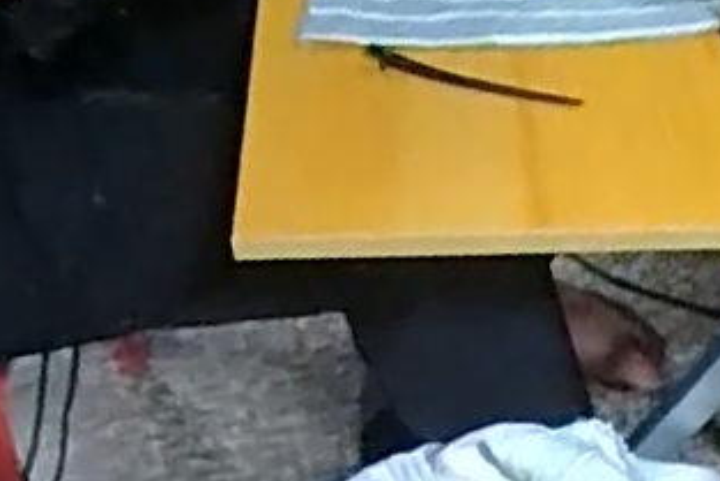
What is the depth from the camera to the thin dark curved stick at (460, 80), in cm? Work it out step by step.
Opposite edges: (365, 50), (581, 106)
True span across the view ≈ 10.1 cm
Span in pixels = √((581 − 365)² + (106 − 50)²) = 223 px
Focal length ≈ 1300 px
Distance = focal length × true span ÷ span in pixels = 1300 × 10.1 ÷ 223 = 58.9 cm
